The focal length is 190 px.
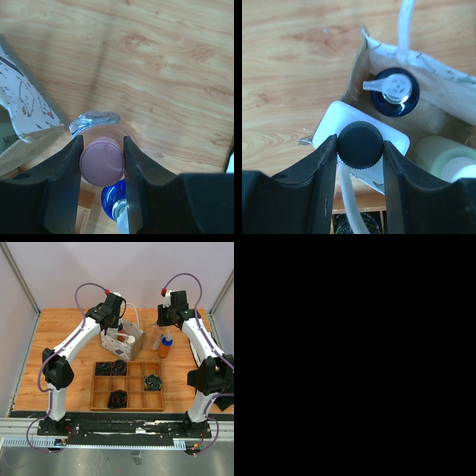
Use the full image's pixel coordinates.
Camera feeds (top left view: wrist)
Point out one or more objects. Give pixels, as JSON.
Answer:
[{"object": "clear bottle", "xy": [101, 164]}]

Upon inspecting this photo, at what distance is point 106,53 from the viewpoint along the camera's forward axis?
0.333 m

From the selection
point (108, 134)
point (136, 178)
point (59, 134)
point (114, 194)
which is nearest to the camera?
point (136, 178)

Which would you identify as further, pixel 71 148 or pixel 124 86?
pixel 124 86

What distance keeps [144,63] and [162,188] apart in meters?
0.309

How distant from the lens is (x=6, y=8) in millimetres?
333

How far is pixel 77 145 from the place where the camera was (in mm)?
121

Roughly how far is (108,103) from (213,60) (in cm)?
19.6

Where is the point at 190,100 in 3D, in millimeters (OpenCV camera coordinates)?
(128, -29, 333)

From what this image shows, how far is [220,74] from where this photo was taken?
12.94 inches

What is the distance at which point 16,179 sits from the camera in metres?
0.071

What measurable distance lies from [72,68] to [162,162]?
0.230 metres

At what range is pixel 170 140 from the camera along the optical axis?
337 millimetres

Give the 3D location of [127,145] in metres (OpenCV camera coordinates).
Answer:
(0.007, 0.018, 0.122)

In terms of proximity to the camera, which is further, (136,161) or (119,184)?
(119,184)

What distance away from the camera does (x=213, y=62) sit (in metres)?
0.328

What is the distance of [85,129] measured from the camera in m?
0.158

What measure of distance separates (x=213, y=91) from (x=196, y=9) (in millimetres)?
143
